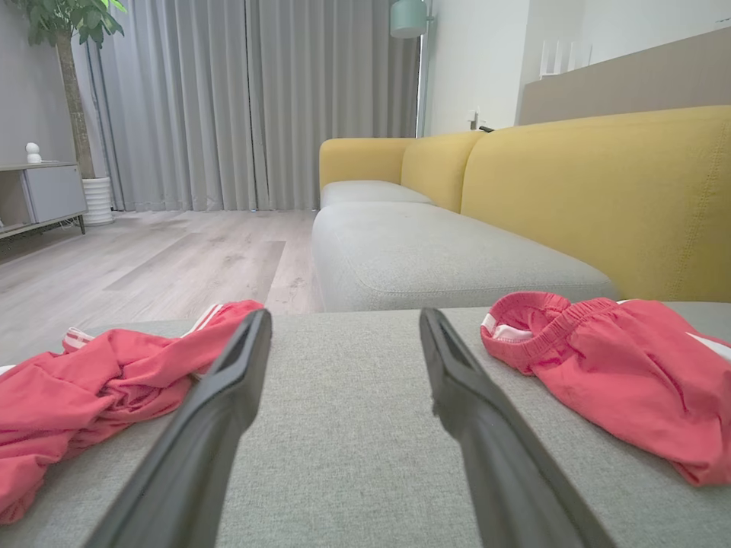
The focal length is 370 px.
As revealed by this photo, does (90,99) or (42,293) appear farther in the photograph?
(90,99)

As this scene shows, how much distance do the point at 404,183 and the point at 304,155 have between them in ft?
4.219

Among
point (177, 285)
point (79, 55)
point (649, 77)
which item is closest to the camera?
point (649, 77)

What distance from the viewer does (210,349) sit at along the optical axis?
0.299 m

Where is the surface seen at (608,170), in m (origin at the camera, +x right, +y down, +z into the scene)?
(0.554, -0.236, 0.882)

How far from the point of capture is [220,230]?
8.780 ft

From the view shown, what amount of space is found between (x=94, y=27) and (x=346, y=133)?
6.774 ft

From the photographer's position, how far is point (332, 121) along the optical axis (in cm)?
354.3

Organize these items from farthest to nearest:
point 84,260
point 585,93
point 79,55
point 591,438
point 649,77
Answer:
point 79,55 > point 84,260 > point 585,93 > point 649,77 > point 591,438

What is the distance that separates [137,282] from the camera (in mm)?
1630

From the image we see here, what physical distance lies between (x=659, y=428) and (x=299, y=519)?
238 mm

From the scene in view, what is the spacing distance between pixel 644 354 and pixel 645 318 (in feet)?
0.150

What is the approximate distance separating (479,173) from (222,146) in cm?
272.7

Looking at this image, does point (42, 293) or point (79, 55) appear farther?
point (79, 55)

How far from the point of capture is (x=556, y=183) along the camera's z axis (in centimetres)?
106.4

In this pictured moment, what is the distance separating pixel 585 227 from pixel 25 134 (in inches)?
128.81

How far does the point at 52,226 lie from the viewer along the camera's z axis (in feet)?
8.660

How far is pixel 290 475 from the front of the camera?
226mm

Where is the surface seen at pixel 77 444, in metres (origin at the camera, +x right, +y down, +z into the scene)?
(-0.197, 0.117, 0.232)

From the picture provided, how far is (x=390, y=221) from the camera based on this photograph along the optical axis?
1.129 meters

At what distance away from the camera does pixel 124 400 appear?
250 millimetres

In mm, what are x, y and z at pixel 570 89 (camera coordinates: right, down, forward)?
(789, -712, 1488)

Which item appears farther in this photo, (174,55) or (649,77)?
(174,55)
